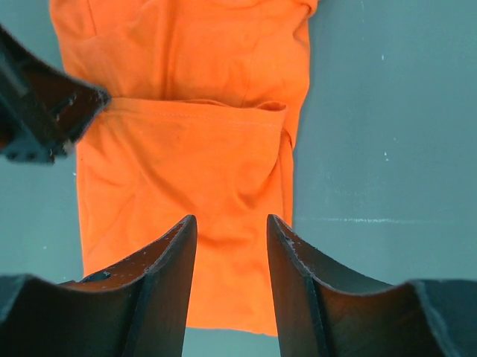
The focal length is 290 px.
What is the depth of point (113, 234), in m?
0.285
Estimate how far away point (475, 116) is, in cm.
24.4
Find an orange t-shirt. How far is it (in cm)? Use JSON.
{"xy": [204, 77], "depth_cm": 25.3}
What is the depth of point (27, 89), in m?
0.181
